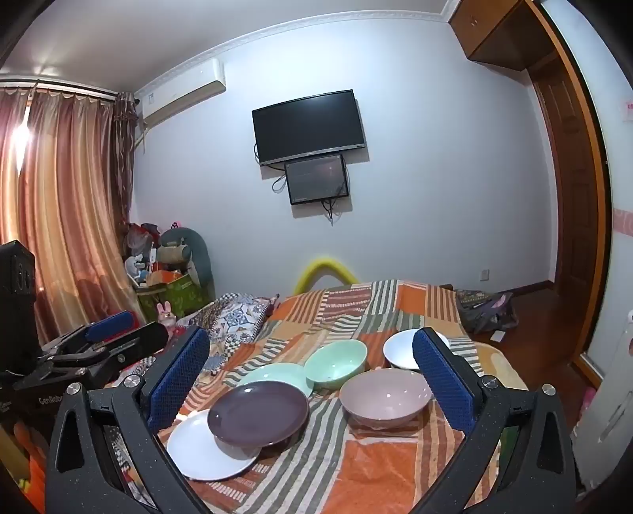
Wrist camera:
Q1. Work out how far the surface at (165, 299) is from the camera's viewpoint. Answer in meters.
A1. 1.502 meters

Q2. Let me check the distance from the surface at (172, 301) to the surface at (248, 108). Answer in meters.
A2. 1.529 meters

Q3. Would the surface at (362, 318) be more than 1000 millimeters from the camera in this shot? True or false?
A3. False

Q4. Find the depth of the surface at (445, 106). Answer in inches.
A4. 52.0 inches

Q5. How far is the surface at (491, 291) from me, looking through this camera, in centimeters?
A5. 161.3 centimeters

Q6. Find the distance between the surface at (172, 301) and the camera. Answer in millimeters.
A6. 1509 millimeters

